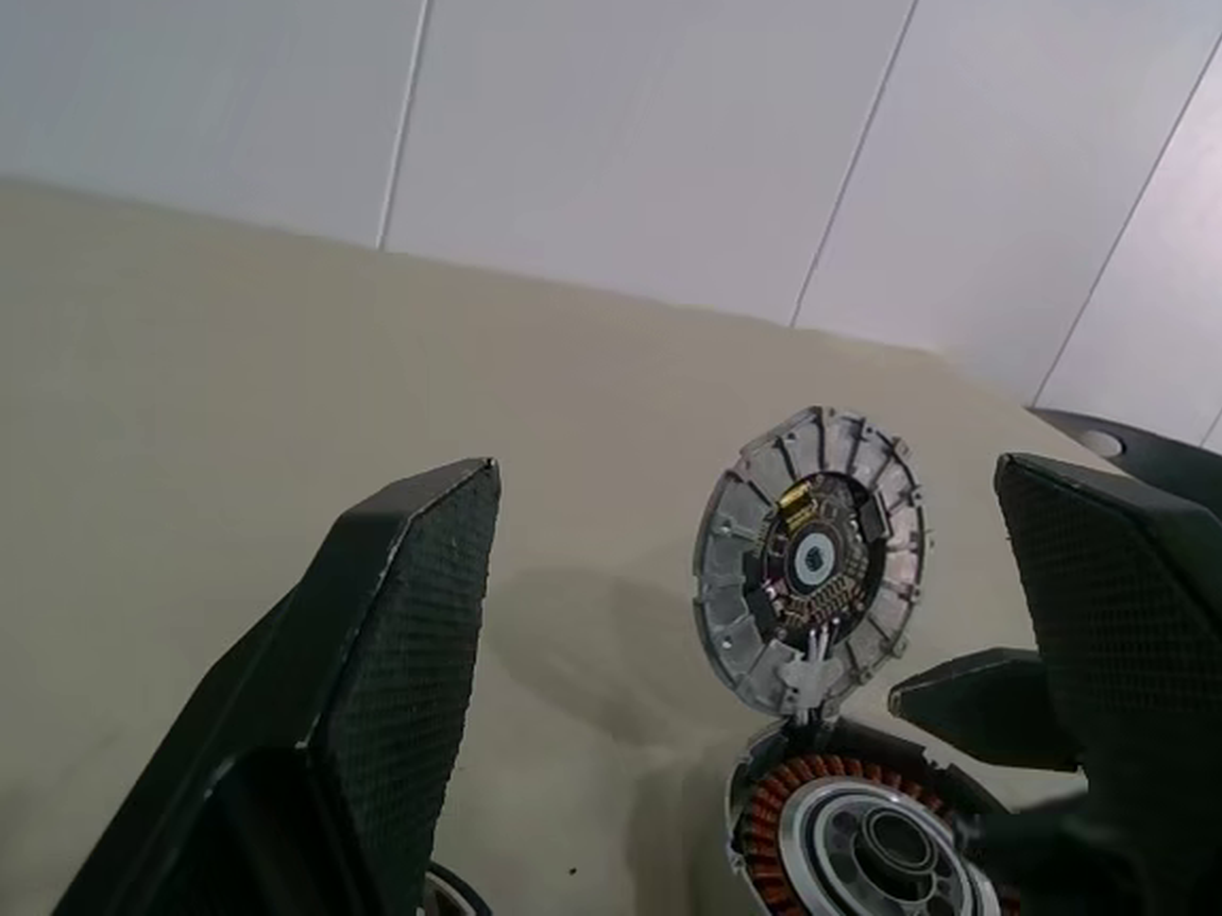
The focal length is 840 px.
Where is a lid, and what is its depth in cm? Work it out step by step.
Pixel: (810, 553)
Opposite edges: (771, 712), (846, 413)
Size in pixels = √((846 - 771)² + (712 - 413)²) = 308 px
Actual size ≈ 8.8 cm
Depth = focal length × actual size / size in pixels = 840 × 8.8 / 308 = 24.0 cm
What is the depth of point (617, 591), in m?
0.32
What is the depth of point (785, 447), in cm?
23.3
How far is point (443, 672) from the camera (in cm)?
8.4
